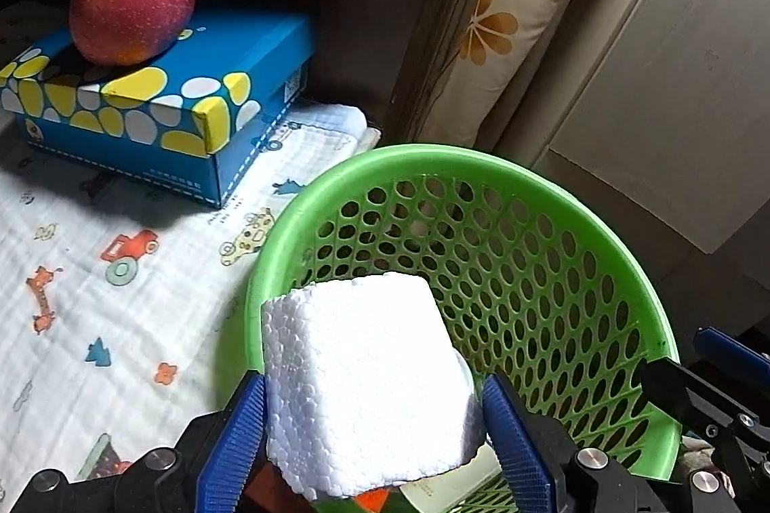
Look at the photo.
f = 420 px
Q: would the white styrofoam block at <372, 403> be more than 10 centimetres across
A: No
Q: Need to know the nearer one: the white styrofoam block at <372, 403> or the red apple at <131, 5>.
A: The white styrofoam block
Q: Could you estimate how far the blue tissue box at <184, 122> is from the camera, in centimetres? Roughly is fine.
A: Approximately 20 centimetres
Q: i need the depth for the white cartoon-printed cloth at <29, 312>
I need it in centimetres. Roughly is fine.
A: Approximately 20 centimetres
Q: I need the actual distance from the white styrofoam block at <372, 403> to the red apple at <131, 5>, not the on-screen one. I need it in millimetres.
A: Approximately 236 millimetres
